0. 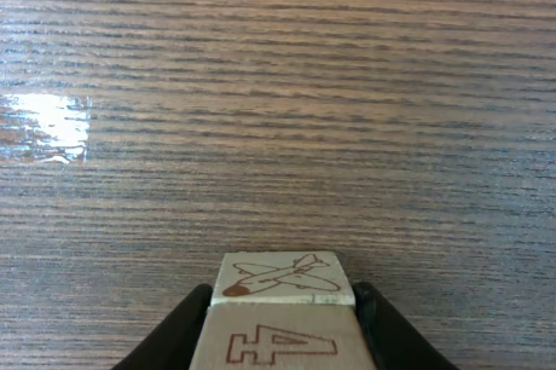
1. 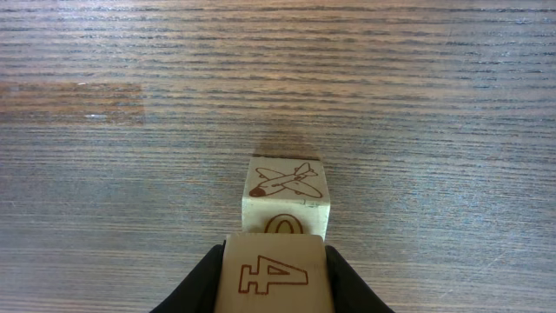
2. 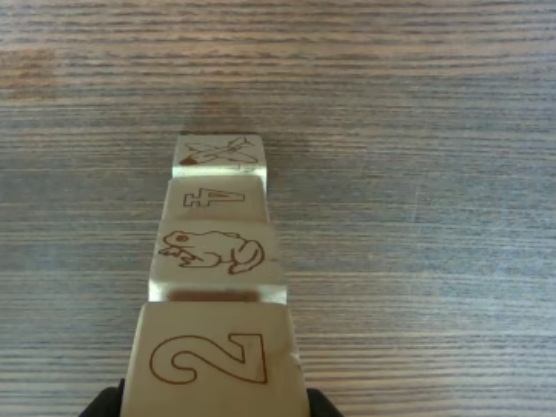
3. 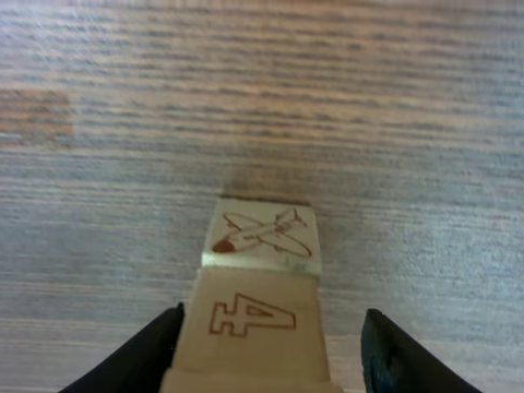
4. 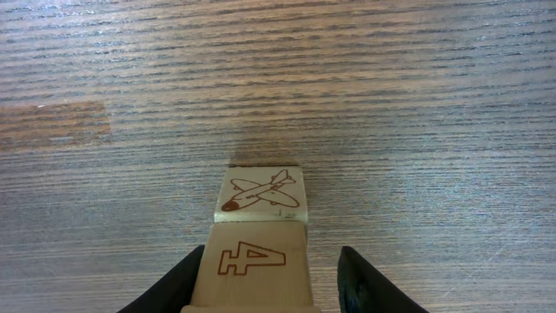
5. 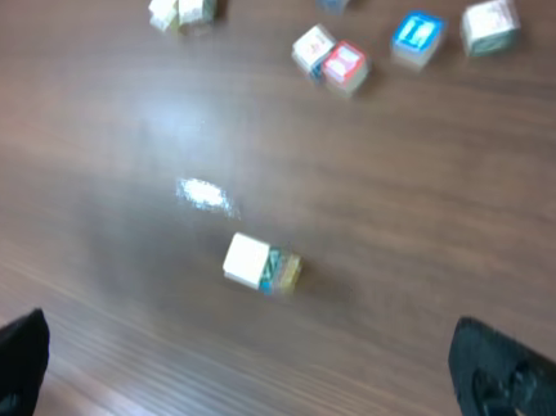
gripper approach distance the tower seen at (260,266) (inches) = 7
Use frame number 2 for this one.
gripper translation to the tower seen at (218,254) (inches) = right by 0, then up by 1, then forward by 1
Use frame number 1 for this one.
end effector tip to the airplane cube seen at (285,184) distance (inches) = 1
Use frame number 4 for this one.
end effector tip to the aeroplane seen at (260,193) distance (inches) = 1
